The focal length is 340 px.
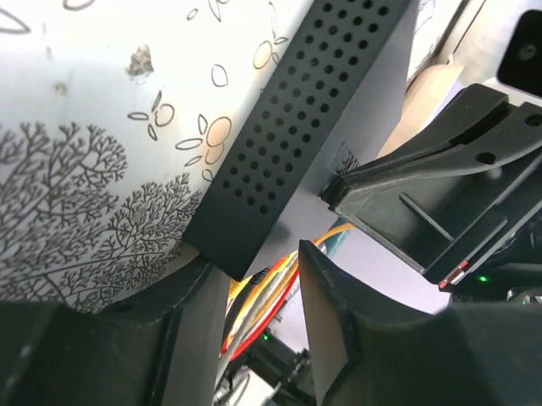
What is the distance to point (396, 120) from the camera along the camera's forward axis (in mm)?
201

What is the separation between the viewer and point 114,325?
42mm

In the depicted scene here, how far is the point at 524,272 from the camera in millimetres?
249

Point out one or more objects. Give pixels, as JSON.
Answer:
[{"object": "cables", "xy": [264, 293]}]

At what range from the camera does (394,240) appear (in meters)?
0.178

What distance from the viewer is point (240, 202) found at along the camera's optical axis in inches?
4.25

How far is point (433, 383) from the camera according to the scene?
0.036 m

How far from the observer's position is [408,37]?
117 millimetres

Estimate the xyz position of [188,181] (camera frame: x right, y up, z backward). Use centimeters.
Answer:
(-2.4, 0.6, -9.8)

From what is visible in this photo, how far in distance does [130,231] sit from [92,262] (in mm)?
12

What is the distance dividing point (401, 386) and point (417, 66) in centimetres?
36.4

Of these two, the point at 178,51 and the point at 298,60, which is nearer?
the point at 178,51

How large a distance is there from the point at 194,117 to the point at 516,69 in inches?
8.41

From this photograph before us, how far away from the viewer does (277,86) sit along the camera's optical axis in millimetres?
103

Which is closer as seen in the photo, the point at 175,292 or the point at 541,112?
the point at 175,292

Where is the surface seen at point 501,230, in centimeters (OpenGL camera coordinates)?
(12.2, -1.4, -17.9)

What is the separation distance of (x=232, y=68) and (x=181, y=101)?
0.018 metres
